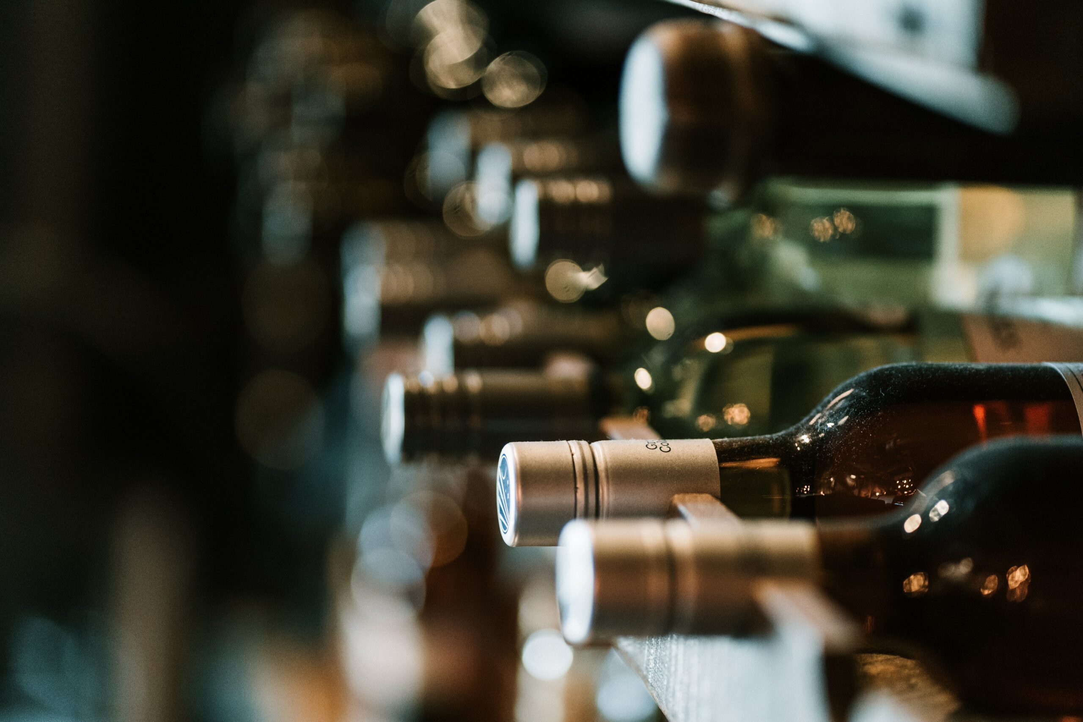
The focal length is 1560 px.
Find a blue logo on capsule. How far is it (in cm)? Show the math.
Position in the image: (503, 496)
Opposite edges: (503, 456), (505, 535)
Span in the image = √((505 - 503)² + (535 - 456)²) = 79 px
Physical span ≈ 2.1 cm
Distance from the camera = focal length × physical span / span in the image = 1560 × 2.1 / 79 = 41.5 cm
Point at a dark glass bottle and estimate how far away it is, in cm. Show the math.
Position in the image: (633, 389)
Opposite edges: (387, 402), (958, 345)
Span in the image = √((958 - 387)² + (402 - 345)²) = 574 px
Physical span ≈ 20.5 cm
Distance from the camera = focal length × physical span / span in the image = 1560 × 20.5 / 574 = 55.7 cm
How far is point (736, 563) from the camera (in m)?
0.335
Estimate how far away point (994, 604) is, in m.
0.378
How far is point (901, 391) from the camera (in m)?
0.442
